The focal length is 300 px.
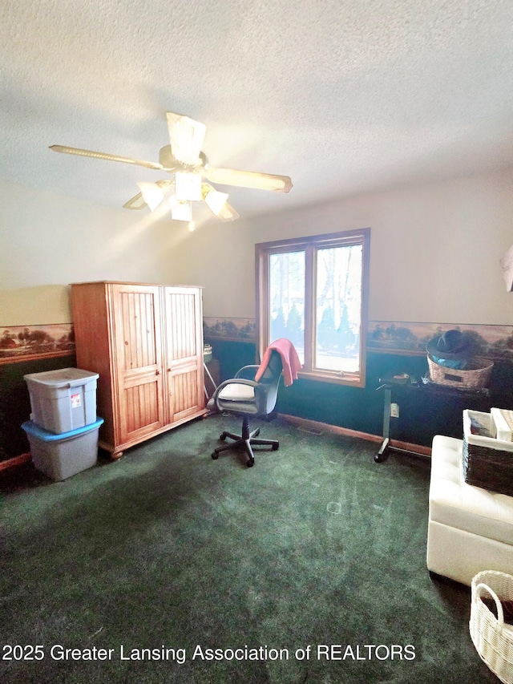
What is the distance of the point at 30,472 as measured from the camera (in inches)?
102

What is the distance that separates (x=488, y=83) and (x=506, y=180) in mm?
1291

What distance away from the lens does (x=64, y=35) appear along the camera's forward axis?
3.77ft

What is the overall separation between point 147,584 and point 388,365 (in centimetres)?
257

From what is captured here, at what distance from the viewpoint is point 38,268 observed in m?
2.83

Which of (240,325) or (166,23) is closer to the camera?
(166,23)

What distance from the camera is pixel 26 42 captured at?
1186 millimetres

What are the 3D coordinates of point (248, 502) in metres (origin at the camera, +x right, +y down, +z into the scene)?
(-0.06, 1.16, 2.18)

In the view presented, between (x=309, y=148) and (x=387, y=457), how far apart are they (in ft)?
8.63

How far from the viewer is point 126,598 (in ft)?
4.83

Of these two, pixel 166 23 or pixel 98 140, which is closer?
pixel 166 23

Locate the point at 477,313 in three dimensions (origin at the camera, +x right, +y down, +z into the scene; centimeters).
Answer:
(187, -24, 254)

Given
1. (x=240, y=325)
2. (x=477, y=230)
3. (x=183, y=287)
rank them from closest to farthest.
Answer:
(x=477, y=230)
(x=183, y=287)
(x=240, y=325)

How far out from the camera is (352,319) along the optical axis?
3.25 meters

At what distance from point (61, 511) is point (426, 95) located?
10.9ft

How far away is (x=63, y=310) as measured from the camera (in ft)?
9.91

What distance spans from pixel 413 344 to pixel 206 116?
2469 mm

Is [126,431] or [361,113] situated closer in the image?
[361,113]

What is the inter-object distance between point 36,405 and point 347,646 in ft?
8.90

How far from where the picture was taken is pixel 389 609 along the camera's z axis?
55.9 inches

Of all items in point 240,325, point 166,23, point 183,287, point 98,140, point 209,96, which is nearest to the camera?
point 166,23

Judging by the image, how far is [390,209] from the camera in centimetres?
284

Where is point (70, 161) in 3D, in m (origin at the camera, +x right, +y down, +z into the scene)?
(-1.38, -1.33, 2.22)
